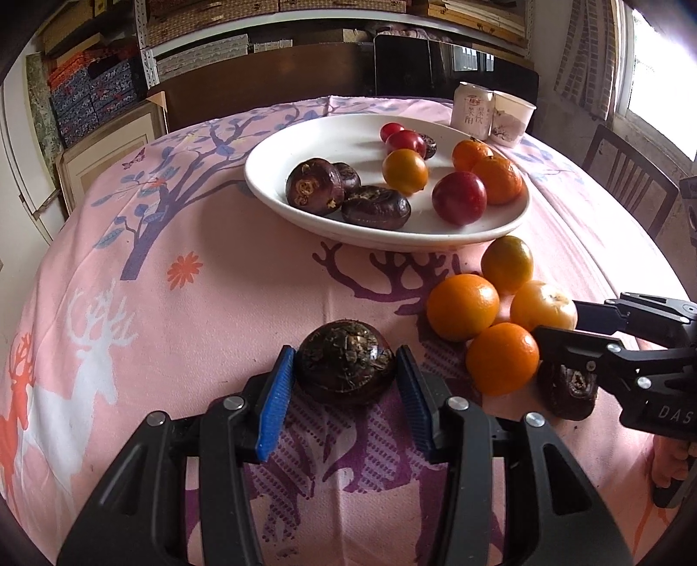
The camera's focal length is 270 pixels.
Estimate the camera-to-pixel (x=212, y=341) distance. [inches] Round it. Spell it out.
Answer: Five inches
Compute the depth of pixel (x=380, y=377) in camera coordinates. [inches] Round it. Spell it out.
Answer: Four inches
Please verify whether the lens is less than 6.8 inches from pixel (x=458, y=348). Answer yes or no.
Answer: Yes
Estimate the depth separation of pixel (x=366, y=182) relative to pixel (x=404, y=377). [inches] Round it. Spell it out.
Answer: Five inches
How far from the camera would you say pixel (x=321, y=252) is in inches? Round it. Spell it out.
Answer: Seven inches
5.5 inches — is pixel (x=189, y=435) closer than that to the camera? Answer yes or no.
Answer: Yes
